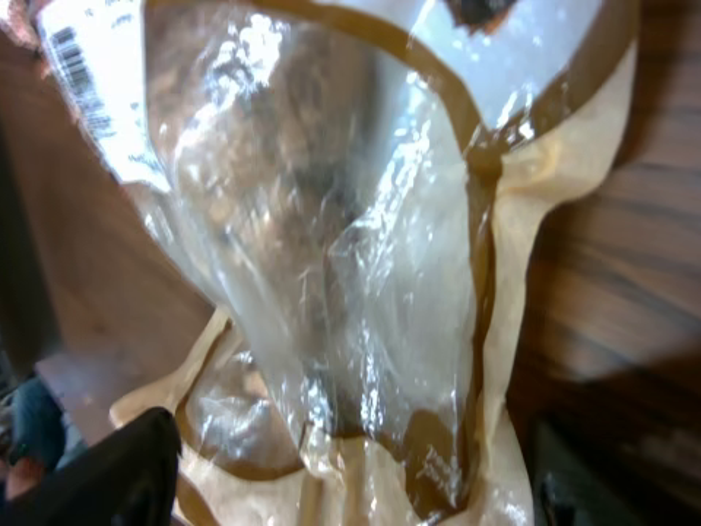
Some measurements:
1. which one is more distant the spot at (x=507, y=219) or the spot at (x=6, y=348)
The spot at (x=6, y=348).
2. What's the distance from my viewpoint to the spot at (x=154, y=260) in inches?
8.5 inches.
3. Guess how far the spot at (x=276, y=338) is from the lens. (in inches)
4.2 inches.
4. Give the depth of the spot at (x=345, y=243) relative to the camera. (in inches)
3.9 inches.
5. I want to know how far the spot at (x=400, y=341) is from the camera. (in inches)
3.8 inches.
